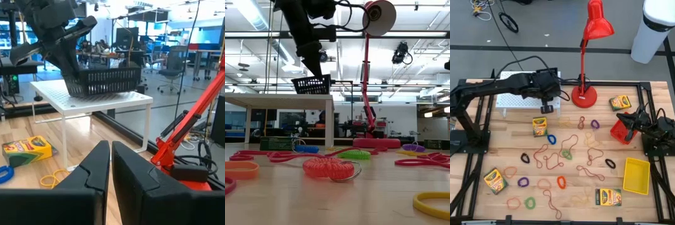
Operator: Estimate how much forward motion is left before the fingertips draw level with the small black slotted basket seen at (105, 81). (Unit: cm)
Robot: 29.5
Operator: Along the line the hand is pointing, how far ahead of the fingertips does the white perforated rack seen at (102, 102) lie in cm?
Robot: 30.4
